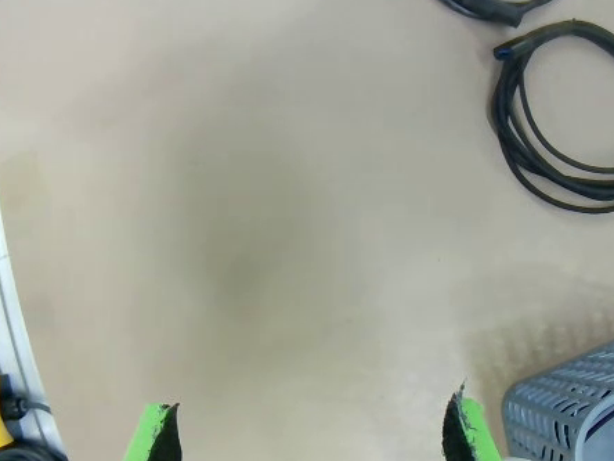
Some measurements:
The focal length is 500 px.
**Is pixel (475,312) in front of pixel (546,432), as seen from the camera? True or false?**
false

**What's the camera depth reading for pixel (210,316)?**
12.7 inches, roughly.

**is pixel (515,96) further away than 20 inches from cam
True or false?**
false

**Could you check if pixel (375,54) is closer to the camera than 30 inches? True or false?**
true

